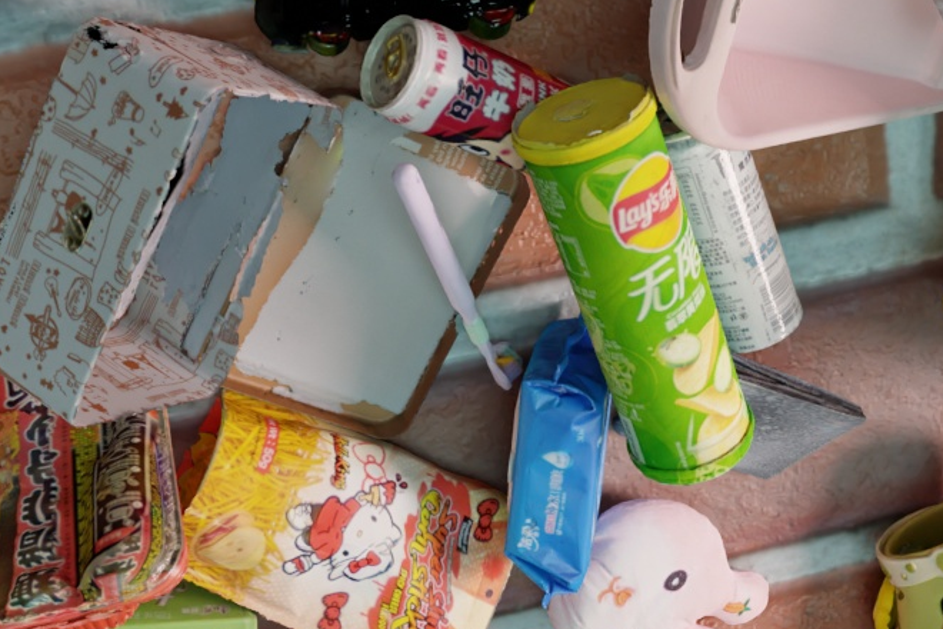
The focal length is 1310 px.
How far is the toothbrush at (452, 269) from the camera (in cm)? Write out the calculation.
Opposite edges: (397, 168), (512, 385)
Actual size across the view ≈ 13.1 cm
Apparent size = sqrt((512 - 397)^2 + (385 - 168)^2) = 246 px
Distance from the camera = focal length * actual size / apparent size = 1310 * 13.1 / 246 = 69.8 cm
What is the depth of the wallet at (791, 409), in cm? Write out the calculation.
Opposite edges: (751, 415), (865, 415)
Actual size across the view ≈ 6.9 cm
Apparent size = 865 - 751 = 114 px
Distance from the camera = focal length * actual size / apparent size = 1310 * 6.9 / 114 = 79.3 cm
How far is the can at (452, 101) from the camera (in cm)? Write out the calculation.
Opposite edges: (365, 52), (522, 118)
Actual size across the view ≈ 8.8 cm
Apparent size = sqrt((522 - 365)^2 + (118 - 52)^2) = 170 px
Distance from the camera = focal length * actual size / apparent size = 1310 * 8.8 / 170 = 67.8 cm
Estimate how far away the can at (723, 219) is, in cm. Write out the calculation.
Opposite edges: (663, 112), (741, 354)
Actual size across the view ≈ 14.4 cm
Apparent size = sqrt((741 - 663)^2 + (354 - 112)^2) = 254 px
Distance from the camera = focal length * actual size / apparent size = 1310 * 14.4 / 254 = 74.3 cm
